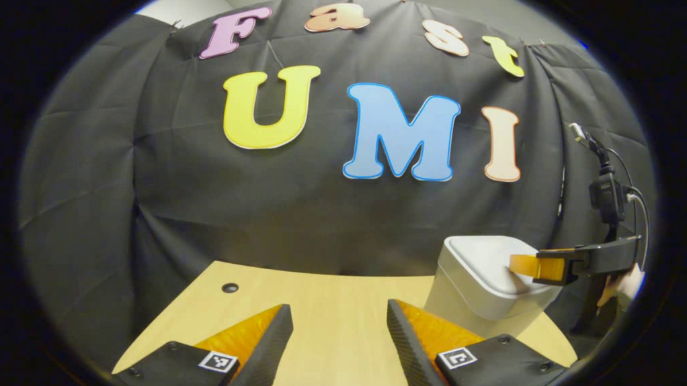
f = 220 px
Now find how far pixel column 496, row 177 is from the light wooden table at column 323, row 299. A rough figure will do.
29 inches.

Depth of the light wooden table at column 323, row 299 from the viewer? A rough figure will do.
23 inches.

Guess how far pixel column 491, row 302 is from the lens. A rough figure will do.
8 inches.

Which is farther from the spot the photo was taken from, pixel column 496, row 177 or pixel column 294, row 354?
Pixel column 496, row 177.

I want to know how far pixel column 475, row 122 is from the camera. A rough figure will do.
24 inches.

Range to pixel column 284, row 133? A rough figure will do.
24 inches.

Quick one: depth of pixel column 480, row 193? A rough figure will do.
25 inches.

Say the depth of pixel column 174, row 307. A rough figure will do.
16 inches.

